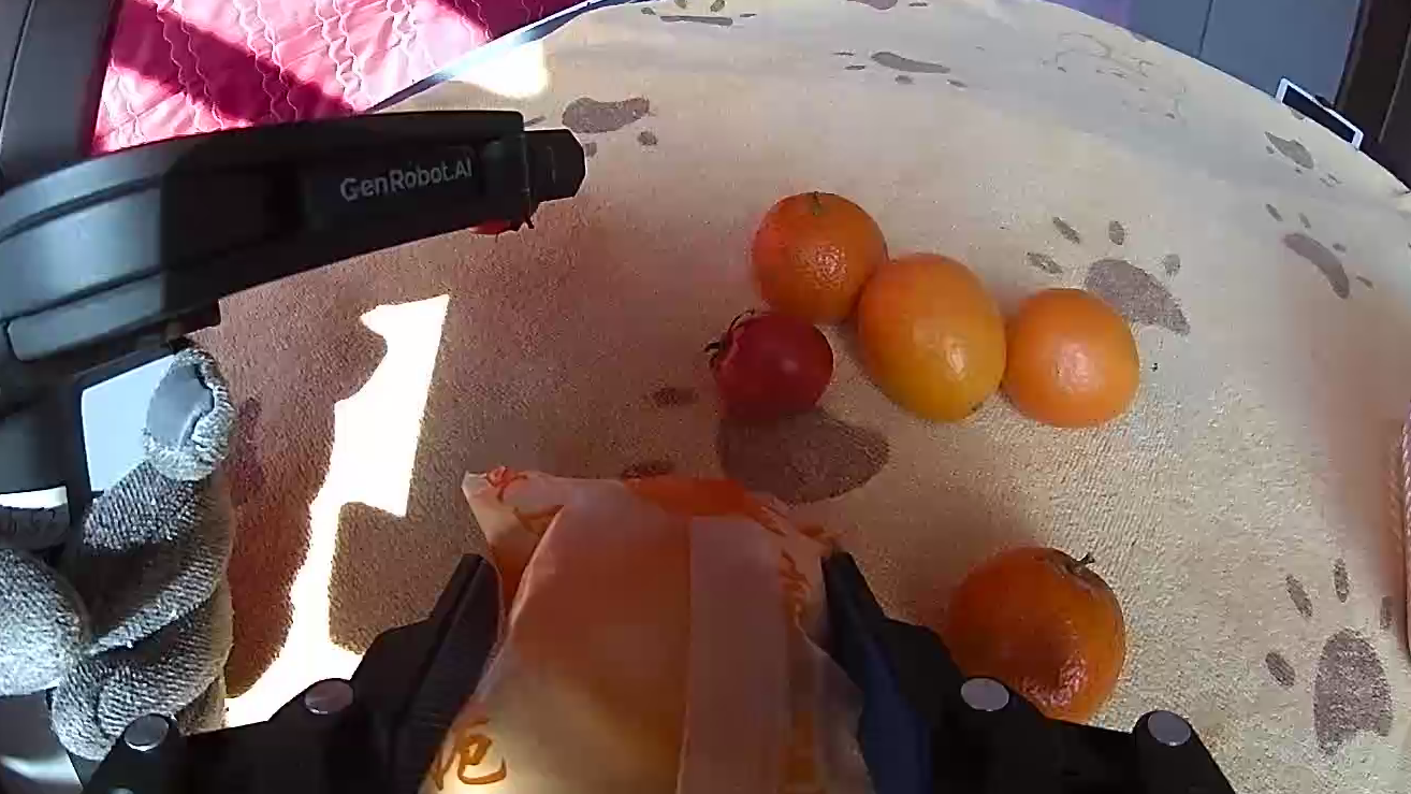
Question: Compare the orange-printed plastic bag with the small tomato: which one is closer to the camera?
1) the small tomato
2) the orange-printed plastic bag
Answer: 2) the orange-printed plastic bag

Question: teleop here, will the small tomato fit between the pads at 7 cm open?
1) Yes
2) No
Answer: 1) Yes

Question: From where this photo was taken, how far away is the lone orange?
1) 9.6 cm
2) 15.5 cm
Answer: 1) 9.6 cm

